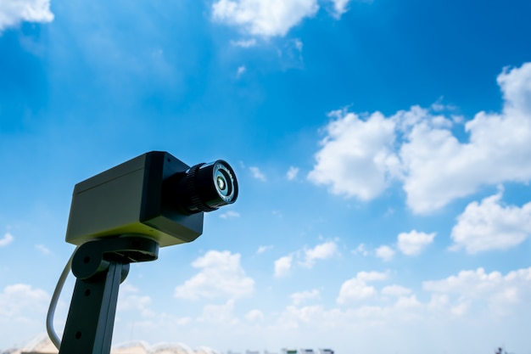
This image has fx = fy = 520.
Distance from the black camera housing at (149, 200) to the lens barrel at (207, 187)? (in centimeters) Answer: ~4.5 cm.
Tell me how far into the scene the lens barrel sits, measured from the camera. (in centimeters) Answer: ~39.7 cm.
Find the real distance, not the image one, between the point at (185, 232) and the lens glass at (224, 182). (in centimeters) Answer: ~5.2 cm.
